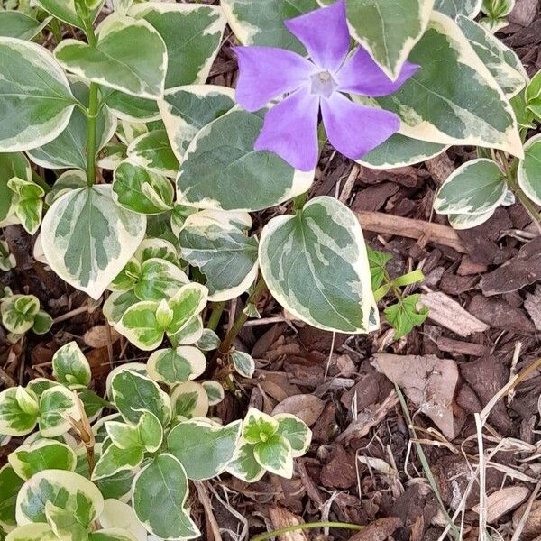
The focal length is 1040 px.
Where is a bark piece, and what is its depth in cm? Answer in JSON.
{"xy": [425, 384], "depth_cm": 33.4}
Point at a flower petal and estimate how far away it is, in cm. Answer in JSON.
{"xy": [293, 130], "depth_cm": 24.6}
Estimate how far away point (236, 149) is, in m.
0.259
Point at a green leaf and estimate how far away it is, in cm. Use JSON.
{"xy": [453, 95], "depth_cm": 24.0}
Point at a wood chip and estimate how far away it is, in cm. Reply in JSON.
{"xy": [411, 229], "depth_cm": 34.6}
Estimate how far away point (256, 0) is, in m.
0.243
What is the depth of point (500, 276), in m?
0.338
